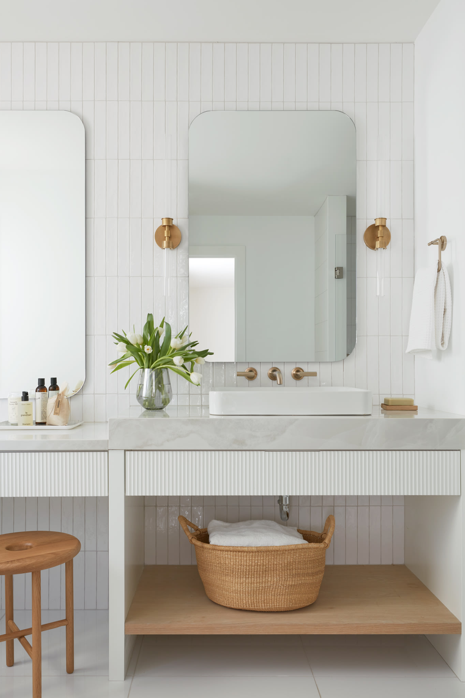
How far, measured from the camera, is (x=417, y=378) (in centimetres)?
253

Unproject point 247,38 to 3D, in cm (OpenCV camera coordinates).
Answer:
(6, -132, 250)

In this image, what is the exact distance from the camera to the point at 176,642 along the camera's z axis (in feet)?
7.23

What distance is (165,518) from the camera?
2.52 meters

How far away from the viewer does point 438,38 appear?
2296 mm

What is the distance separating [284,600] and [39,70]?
2.38m

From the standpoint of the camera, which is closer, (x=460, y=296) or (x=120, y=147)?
(x=460, y=296)

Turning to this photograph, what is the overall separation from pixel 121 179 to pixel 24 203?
0.43 metres

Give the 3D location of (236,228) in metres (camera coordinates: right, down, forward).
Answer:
(0.02, -0.52, 2.52)

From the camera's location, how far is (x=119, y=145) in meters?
2.52

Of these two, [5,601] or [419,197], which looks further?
[419,197]

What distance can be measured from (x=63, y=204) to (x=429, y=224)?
1544mm

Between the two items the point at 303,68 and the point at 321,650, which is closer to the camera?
the point at 321,650

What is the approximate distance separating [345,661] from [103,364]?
1.51 m

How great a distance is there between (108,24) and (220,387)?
61.7 inches

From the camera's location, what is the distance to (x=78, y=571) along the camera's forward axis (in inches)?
98.0

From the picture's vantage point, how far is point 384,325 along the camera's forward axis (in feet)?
8.40

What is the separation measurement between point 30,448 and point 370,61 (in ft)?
7.01

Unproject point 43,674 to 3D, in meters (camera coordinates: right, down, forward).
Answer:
(-0.66, 1.14, 1.96)

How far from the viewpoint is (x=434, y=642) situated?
219 cm

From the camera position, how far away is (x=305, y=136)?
254 cm
